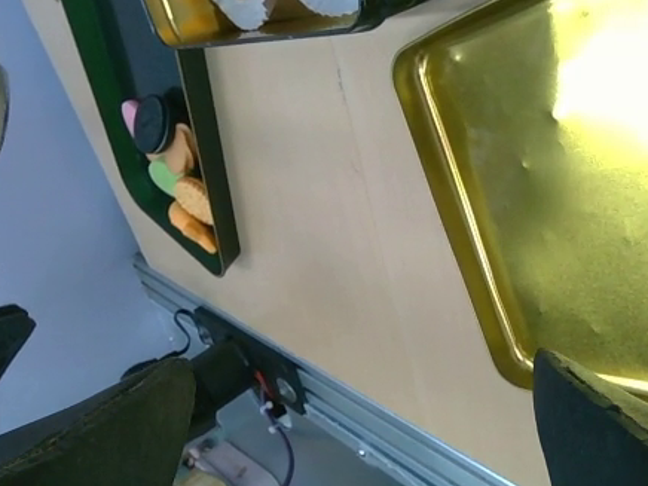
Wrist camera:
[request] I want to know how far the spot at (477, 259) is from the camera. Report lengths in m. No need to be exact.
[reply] 0.28 m
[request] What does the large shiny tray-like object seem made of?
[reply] Metal
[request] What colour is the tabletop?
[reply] Pale beige
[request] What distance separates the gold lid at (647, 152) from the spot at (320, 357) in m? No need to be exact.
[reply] 0.36 m
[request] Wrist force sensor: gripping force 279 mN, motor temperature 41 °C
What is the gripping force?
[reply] 279 mN
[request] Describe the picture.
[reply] A pale tabletop seen from above holds a shiny gold tray-like piece, a dark green container of cookie-like items and part of another container, with dark gripper fingers at the lower edge.
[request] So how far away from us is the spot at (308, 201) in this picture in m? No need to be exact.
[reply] 0.40 m
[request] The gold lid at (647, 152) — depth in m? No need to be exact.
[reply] 0.20 m
